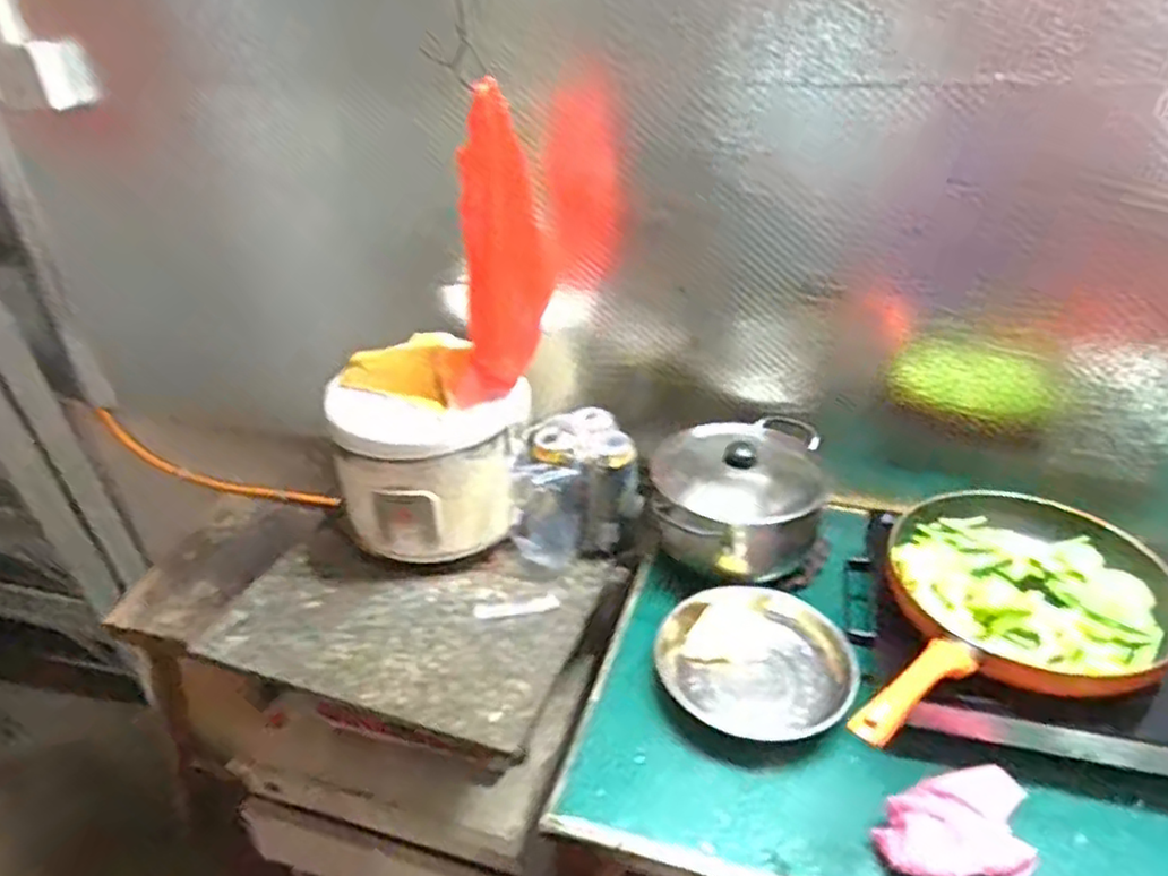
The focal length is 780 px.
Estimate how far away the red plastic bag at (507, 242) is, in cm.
90.0
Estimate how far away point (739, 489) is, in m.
0.969
